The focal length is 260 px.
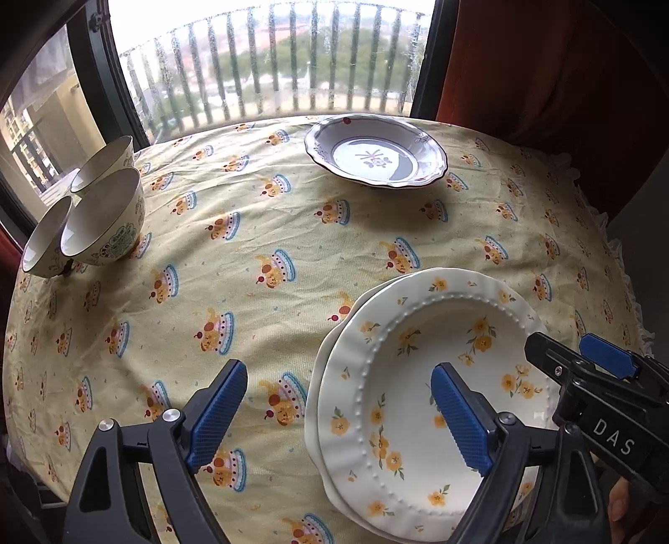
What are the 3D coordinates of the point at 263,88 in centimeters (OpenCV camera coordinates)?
(-55.6, -154.0, 142.7)

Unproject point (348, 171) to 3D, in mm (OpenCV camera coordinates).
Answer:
(14, -145, 284)

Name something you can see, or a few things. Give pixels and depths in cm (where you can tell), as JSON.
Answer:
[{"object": "rust-red curtain", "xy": [544, 71]}, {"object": "scalloped purple-trimmed dish", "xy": [376, 153], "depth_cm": 30.6}, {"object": "dark-framed window", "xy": [268, 67]}, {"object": "tabletop", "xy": [293, 234], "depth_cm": 24.5}]

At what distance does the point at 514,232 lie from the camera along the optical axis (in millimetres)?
264

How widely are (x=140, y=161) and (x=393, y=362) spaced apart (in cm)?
49.6

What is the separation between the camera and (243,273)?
22.4cm

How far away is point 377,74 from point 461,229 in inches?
76.28

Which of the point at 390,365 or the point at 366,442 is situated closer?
the point at 366,442

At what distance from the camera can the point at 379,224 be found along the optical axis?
25.4 cm

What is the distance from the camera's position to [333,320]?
20.4 centimetres

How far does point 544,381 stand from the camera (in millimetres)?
153

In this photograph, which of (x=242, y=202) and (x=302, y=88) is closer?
(x=242, y=202)

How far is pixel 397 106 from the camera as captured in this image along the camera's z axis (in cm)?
165.2

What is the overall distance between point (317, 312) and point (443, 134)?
38.5 centimetres

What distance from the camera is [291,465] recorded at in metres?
0.157

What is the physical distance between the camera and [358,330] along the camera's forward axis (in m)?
0.163

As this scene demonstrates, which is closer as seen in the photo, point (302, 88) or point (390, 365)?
point (390, 365)

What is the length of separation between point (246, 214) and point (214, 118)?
6.830 feet
